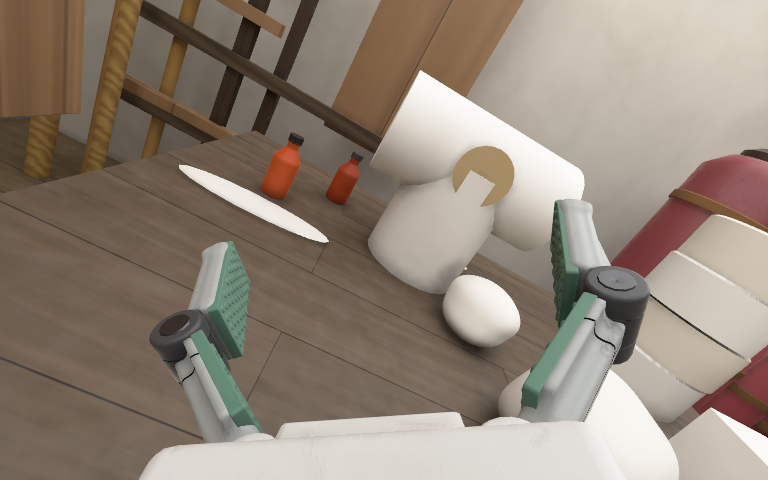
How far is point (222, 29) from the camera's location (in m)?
1.76

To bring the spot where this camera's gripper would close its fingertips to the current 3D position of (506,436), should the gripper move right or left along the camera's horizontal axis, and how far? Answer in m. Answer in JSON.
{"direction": "right", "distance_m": 0.016}

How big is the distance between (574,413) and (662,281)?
1.10 metres

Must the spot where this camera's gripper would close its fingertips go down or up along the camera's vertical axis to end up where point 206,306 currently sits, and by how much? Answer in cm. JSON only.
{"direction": "down", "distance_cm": 2.1}

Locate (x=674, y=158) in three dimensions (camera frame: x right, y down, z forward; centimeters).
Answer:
(156.4, -43.9, 189.7)

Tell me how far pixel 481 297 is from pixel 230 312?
65.0 cm

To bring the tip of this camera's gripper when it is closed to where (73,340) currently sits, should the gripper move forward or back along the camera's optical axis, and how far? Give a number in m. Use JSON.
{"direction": "forward", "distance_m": 0.196}

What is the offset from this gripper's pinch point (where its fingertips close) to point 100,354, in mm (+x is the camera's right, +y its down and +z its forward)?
(-289, 114, 198)

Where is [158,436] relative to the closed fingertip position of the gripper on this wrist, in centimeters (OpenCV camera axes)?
(-20.9, 17.8, 16.3)

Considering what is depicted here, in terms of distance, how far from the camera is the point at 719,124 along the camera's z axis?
5.981 feet

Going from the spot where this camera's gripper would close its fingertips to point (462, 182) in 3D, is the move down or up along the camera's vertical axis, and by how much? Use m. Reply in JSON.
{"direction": "up", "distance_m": 0.124}

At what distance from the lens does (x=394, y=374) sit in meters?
0.55

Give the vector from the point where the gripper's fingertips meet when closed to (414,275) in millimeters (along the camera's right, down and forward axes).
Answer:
(70, 82, 678)

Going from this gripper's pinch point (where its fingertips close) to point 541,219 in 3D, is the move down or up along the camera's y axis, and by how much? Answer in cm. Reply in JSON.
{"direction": "up", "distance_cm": 4.7}

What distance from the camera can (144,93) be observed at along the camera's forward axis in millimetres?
1511

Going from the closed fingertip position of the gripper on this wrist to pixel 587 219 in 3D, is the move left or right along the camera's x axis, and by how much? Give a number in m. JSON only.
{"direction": "right", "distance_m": 0.072}

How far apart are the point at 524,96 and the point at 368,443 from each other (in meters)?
2.05

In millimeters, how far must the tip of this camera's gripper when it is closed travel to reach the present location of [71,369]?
364

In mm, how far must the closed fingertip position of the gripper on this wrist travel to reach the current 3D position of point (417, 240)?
656

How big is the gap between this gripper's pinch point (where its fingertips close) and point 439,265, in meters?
0.68
